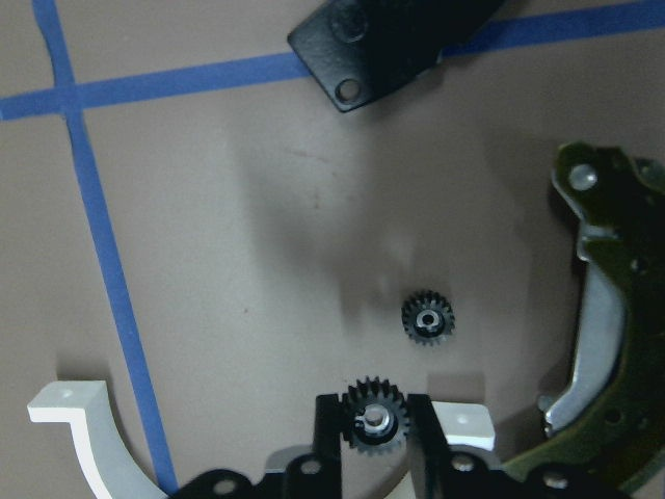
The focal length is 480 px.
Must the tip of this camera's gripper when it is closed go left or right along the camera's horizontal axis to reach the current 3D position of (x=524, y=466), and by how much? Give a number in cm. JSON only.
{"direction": "right", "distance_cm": 6.4}

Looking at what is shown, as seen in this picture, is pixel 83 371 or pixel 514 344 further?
pixel 83 371

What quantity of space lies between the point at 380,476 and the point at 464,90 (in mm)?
174

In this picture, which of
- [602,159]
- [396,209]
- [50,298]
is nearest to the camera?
[602,159]

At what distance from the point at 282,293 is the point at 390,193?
6.2 centimetres

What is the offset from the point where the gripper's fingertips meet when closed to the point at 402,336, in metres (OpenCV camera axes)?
(0.016, -0.021, 0.043)

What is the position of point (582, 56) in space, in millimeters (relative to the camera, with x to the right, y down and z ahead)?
(85, -66, 165)

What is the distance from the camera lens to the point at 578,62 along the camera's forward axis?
166mm

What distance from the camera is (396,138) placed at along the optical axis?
181 millimetres

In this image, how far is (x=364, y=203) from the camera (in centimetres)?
18.9

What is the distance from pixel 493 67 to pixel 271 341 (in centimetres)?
13.9

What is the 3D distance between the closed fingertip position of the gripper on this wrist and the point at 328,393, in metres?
0.056

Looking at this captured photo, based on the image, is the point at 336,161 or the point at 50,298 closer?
the point at 336,161

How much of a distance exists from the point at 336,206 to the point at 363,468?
12.5cm

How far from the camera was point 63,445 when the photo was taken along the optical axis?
233 millimetres

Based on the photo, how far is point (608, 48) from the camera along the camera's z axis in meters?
0.164

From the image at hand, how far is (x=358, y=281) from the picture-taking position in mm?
198

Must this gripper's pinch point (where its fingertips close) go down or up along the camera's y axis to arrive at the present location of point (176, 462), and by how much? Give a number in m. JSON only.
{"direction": "down", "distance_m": 0.044}

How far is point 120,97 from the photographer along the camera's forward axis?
18.4cm

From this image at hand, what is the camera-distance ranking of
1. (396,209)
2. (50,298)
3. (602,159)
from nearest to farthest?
(602,159)
(396,209)
(50,298)

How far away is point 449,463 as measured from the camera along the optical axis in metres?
0.114

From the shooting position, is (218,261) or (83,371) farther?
(83,371)

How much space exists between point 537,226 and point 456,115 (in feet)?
0.173

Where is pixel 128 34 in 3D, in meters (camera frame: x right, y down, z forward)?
(-0.077, -0.079, 0.177)

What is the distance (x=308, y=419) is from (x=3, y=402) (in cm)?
14.7

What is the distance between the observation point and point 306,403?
0.216 meters

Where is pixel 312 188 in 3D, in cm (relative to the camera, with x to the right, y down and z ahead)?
(-1.0, -2.4, 18.9)
